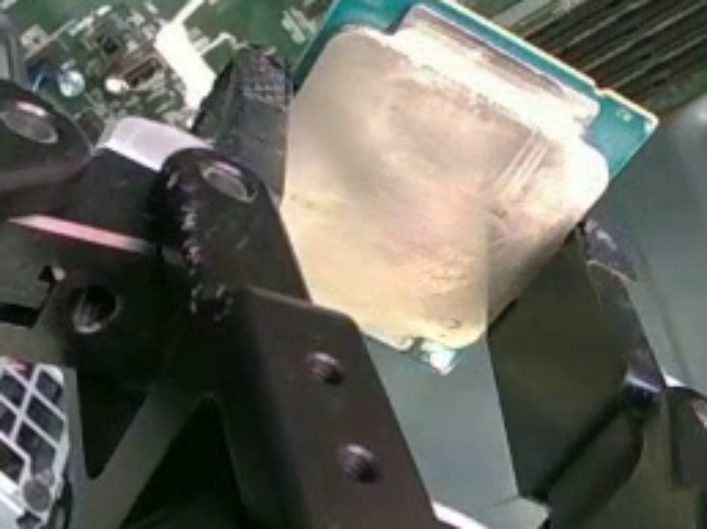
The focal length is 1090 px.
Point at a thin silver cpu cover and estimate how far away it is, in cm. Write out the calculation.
Location: (450, 149)
Endpoints: (295, 101), (554, 250)
Size in the image = √((554 - 295)² + (250 - 101)²) = 299 px
Real size ≈ 4.1 cm
Depth = focal length × real size / size in the image = 1090 × 4.1 / 299 = 14.9 cm
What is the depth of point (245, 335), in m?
0.087
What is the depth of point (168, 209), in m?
0.111
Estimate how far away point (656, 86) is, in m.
0.331
